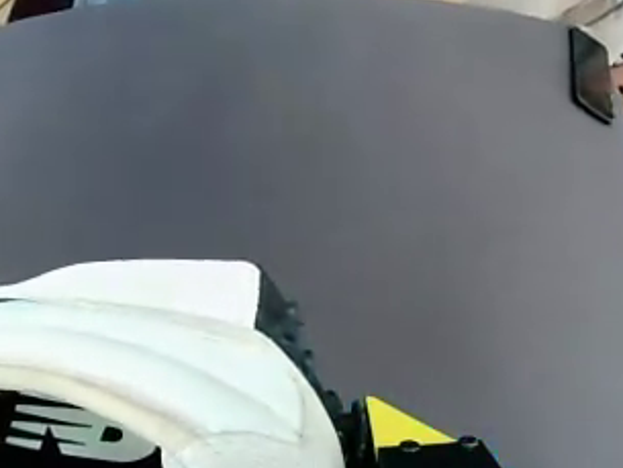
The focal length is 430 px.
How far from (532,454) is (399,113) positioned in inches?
15.41

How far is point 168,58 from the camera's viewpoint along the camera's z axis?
1.335 feet

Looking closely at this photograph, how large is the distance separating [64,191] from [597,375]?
602 mm

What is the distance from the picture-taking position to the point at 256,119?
40.6 centimetres

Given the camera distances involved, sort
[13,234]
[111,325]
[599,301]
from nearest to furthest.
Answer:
[111,325], [13,234], [599,301]

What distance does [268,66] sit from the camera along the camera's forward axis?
1.382 feet

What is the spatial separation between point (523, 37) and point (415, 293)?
39.0 cm

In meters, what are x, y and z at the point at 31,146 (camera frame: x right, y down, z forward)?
(-0.284, -0.088, 0.365)

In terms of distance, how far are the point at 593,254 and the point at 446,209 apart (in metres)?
0.207

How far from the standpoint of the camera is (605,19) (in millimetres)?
655

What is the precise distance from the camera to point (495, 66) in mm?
472

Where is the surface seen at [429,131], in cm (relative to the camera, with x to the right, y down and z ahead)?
(12.4, -10.7, 43.3)

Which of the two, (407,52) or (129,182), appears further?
(407,52)

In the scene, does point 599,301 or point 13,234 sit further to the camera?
point 599,301

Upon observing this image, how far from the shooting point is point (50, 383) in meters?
0.069

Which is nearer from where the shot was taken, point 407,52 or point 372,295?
point 372,295

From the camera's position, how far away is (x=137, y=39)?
40.6cm

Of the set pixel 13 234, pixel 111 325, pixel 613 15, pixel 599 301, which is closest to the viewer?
pixel 111 325

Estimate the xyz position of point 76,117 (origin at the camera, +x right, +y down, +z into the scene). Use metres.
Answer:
(-0.237, -0.116, 0.378)

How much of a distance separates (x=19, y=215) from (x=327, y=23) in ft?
1.256

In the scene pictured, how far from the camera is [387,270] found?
15.44 inches

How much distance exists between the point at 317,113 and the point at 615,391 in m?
0.476

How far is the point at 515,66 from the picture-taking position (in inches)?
18.83
